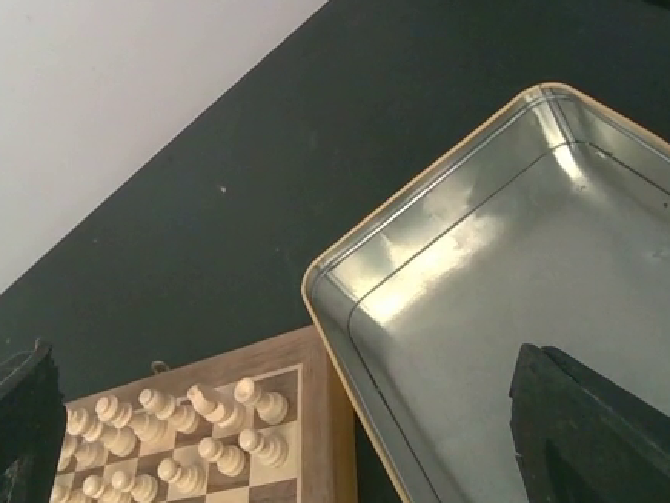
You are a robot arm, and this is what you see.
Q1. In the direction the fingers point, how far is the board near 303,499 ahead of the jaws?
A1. ~126mm.

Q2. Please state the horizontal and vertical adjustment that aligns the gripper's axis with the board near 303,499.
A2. 12mm to the right, 203mm down.

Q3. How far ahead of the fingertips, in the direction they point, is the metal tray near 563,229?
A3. ~214mm.

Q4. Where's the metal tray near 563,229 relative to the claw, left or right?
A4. Right.

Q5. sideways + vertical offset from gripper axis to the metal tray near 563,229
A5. 155mm to the right, 99mm down.

